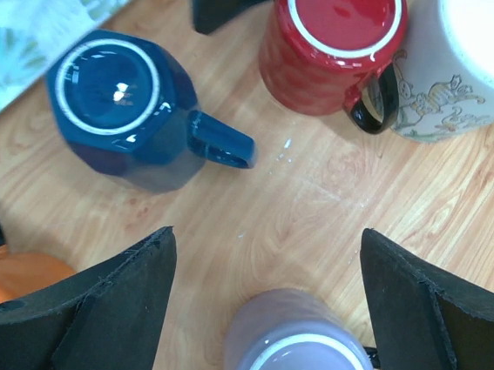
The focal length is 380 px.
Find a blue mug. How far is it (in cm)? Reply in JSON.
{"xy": [137, 129], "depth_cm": 17.6}
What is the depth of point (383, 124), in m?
0.268
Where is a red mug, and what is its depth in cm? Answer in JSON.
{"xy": [336, 26], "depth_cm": 22.1}
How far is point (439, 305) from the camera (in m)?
0.082
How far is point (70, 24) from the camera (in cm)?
28.1
